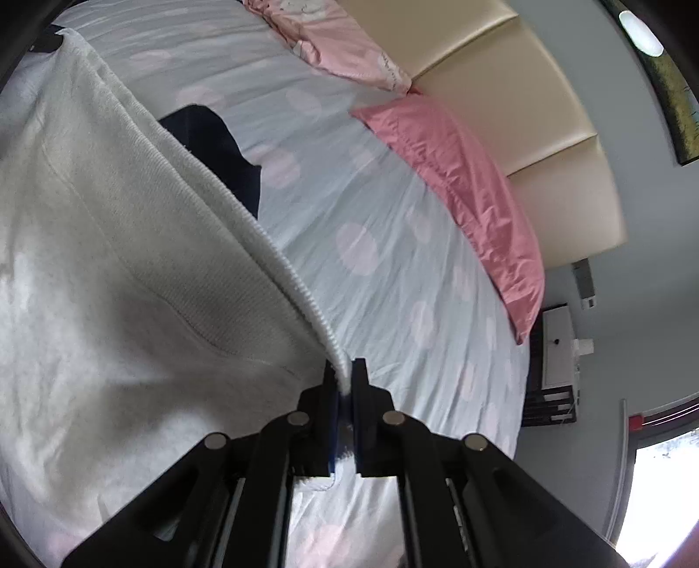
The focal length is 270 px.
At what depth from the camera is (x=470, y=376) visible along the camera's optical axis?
0.454 m

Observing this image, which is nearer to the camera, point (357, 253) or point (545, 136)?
point (357, 253)

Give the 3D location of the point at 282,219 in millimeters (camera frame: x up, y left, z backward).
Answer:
(84, 77, -301)

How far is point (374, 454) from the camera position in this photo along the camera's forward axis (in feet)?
0.219

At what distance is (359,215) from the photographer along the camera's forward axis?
1.253 feet

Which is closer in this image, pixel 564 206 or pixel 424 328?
pixel 424 328

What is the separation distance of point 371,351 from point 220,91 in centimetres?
43.1

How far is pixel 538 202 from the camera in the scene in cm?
72.9

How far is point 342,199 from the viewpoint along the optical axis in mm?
369

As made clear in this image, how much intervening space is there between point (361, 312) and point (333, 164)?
226 mm

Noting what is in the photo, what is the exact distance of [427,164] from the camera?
508 millimetres

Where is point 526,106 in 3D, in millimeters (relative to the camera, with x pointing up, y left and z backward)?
(562, -540, -535)

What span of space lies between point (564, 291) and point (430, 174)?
91.5 centimetres

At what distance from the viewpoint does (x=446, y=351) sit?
1.396ft

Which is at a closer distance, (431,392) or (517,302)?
(431,392)

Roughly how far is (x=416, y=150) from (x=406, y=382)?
0.446 meters

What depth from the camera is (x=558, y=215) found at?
71.0 cm

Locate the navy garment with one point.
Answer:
[219,144]
